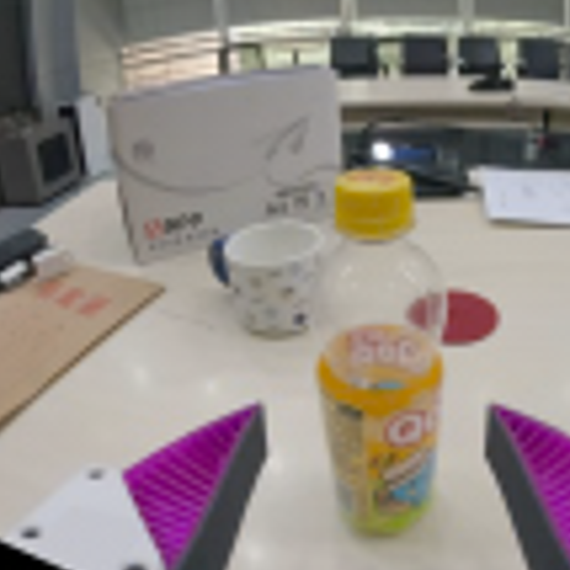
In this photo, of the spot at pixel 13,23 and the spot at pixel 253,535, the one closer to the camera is the spot at pixel 253,535.
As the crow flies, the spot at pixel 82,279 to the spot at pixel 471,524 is 21.4 in.
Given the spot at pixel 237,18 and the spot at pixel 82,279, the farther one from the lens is the spot at pixel 237,18.
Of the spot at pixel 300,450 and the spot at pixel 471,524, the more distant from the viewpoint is the spot at pixel 300,450.
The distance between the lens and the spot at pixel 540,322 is 16.0 in.
